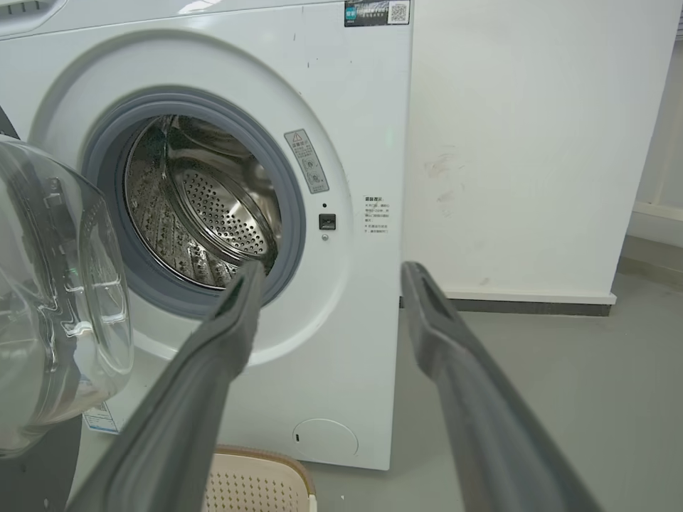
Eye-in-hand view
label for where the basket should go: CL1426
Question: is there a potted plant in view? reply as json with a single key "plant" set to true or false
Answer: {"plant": false}

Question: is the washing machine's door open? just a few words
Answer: yes, it's open

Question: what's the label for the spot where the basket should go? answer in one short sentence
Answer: the basket should go to the spot labelled CL1426.

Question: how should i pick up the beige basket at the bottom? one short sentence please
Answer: grip it firmly by the rim and lift it straight up.

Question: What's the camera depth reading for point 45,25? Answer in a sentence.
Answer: Point 45,25 has a depth from the camera of 39.9 cm.

